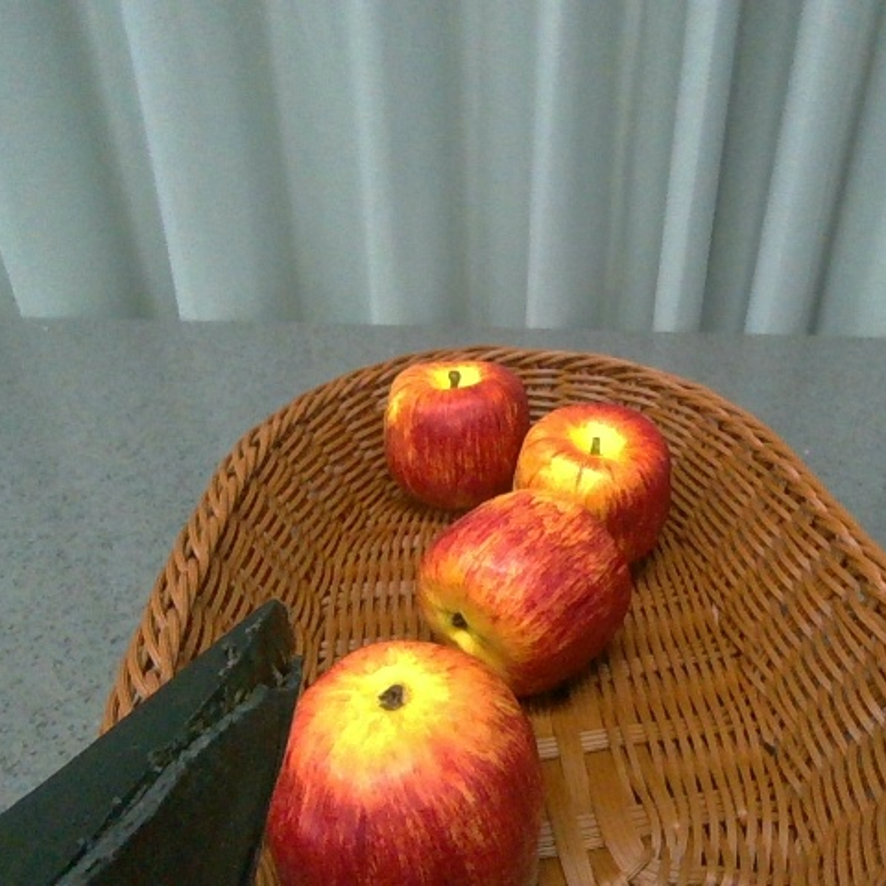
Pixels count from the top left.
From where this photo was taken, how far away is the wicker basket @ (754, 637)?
28.0 cm
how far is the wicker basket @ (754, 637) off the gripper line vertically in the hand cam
13.2 cm down
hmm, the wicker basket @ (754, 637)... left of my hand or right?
right
